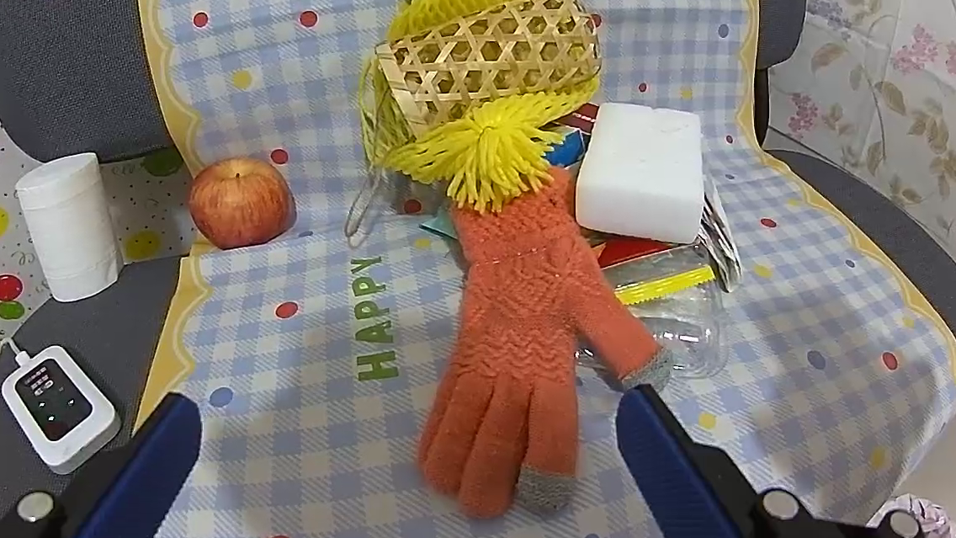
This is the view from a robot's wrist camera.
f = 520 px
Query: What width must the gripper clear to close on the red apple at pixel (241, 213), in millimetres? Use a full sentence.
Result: The breadth of the red apple at pixel (241, 213) is about 81 mm.
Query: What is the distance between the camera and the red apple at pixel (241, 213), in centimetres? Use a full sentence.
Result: Along the camera's viewing axis, the red apple at pixel (241, 213) is 38.0 cm out.
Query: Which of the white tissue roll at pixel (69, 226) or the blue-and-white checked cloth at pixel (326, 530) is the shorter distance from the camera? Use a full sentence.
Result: Out of the white tissue roll at pixel (69, 226) and the blue-and-white checked cloth at pixel (326, 530), closest to the camera is the blue-and-white checked cloth.
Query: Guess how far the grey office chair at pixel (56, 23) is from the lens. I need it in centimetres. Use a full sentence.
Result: The grey office chair at pixel (56, 23) lies at roughly 31.8 cm from the camera.
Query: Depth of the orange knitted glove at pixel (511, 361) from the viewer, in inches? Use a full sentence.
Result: The estimated depth of the orange knitted glove at pixel (511, 361) from the camera is 9.8 in.
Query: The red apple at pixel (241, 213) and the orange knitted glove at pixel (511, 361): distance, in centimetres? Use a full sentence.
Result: In the real scene, the red apple at pixel (241, 213) and the orange knitted glove at pixel (511, 361) are separated by 23.6 cm, point to point.
